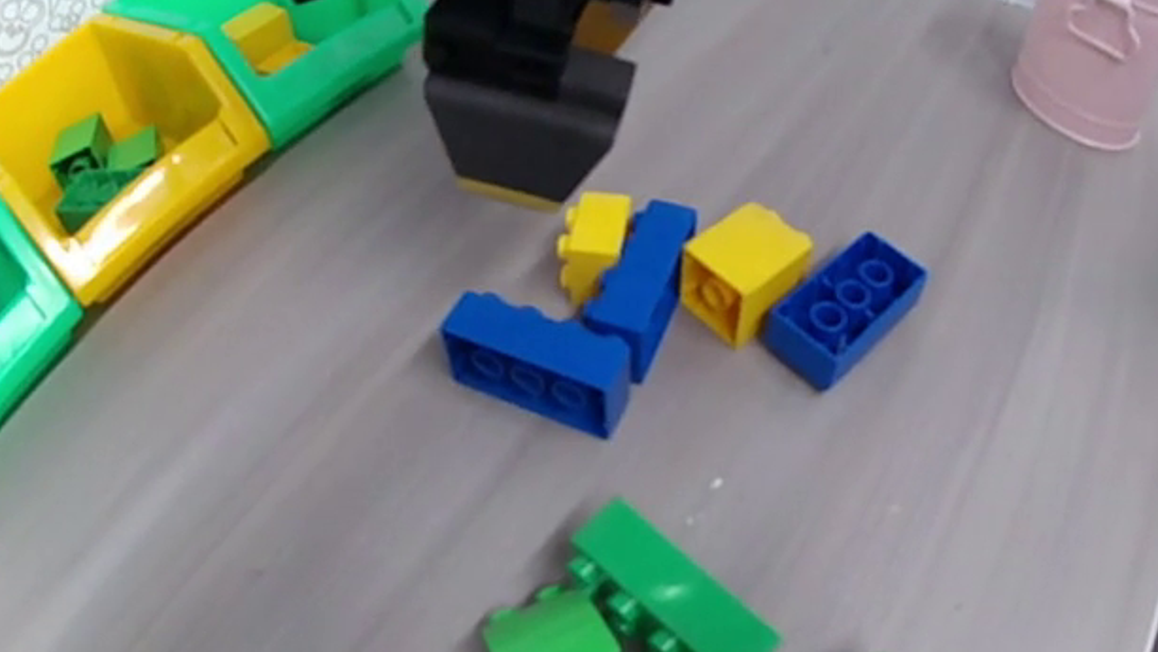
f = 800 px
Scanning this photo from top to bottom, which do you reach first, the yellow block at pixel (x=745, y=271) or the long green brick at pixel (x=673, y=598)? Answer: The yellow block
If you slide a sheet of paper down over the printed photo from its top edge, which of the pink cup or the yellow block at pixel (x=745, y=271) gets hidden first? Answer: The pink cup
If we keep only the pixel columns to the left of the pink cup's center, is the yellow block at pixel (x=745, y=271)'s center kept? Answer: Yes
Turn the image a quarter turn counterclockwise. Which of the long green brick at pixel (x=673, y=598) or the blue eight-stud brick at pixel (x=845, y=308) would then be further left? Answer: The blue eight-stud brick
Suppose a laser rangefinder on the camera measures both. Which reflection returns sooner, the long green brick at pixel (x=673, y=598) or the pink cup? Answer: The long green brick
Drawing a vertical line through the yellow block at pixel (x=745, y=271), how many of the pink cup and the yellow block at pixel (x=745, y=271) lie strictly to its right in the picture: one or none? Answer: One
